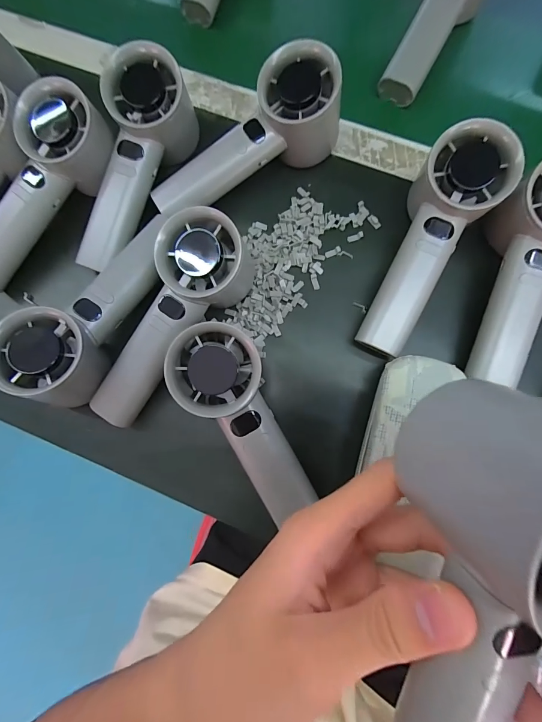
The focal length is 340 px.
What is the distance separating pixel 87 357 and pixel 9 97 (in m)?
0.193

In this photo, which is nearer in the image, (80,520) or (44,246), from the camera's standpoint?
(44,246)

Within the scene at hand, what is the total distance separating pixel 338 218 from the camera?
272 millimetres

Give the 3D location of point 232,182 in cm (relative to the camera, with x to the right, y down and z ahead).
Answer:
(-3.0, -13.8, 25.9)

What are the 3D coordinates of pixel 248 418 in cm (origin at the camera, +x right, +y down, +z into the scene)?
(-1.4, 3.7, 21.6)

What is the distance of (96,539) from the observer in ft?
3.781

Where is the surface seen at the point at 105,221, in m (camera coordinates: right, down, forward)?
(-0.125, -0.105, 0.252)

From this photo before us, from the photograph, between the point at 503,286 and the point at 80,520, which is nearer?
the point at 503,286

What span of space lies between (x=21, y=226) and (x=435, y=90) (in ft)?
1.495

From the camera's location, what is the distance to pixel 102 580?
1116mm

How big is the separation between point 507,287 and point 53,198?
1.108 feet

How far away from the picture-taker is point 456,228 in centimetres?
23.1

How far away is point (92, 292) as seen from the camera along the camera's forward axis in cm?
23.6

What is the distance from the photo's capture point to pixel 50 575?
1057 millimetres

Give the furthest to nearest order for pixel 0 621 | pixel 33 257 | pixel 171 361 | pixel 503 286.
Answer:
pixel 0 621
pixel 33 257
pixel 503 286
pixel 171 361

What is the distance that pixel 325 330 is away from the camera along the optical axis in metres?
0.264

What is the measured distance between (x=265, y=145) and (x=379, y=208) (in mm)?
102

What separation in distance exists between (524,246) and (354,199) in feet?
0.418

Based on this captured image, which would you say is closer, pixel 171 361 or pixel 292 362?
pixel 171 361

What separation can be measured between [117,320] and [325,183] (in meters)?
0.201

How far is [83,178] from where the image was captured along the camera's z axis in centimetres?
25.9

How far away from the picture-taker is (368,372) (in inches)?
9.88

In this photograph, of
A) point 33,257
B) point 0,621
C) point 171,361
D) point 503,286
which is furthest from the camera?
point 0,621
